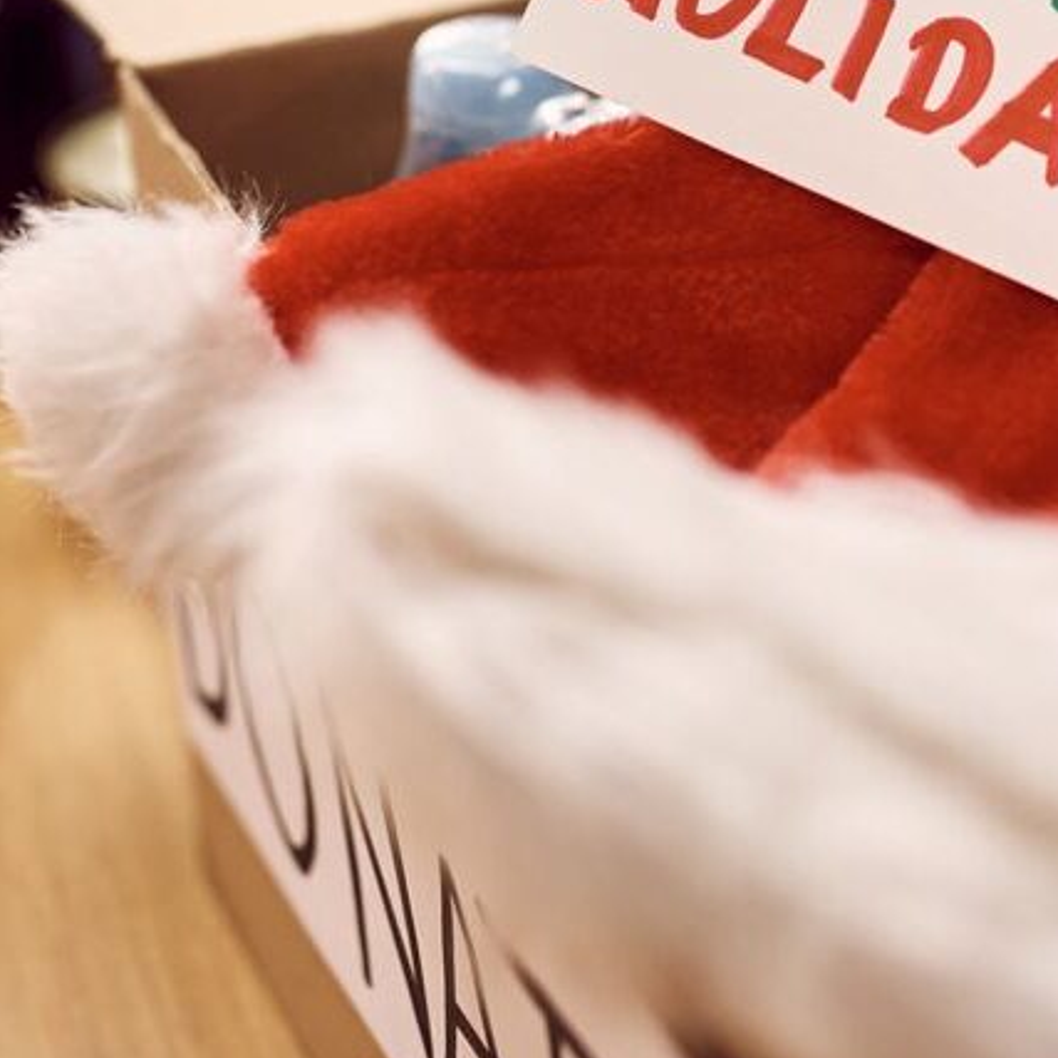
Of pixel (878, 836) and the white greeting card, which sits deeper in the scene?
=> the white greeting card
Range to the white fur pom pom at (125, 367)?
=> approximately 564 millimetres
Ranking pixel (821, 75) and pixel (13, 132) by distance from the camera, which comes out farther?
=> pixel (13, 132)
